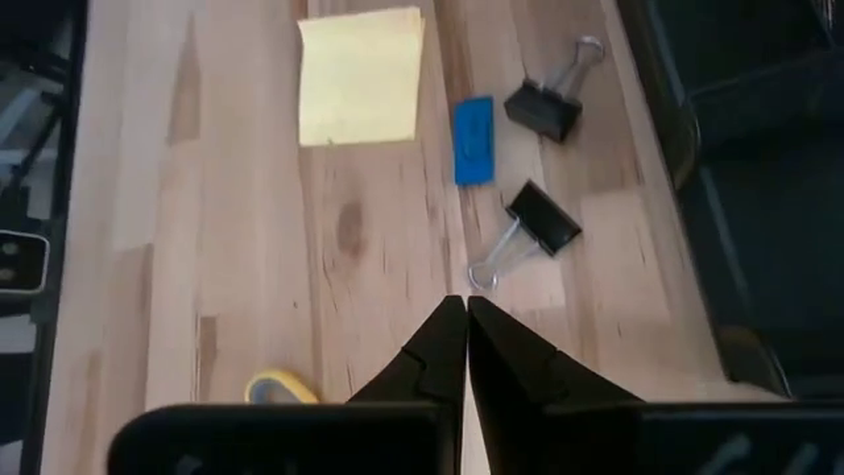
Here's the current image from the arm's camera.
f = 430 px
Find the true width of the small blue rectangular block. Use cm. A rough figure will do. Leave out the unit.
=> 2
Work out how far the small blue rectangular block is from the camera's viewpoint. Use cm. A rough figure will do. Leave out the unit.
=> 23
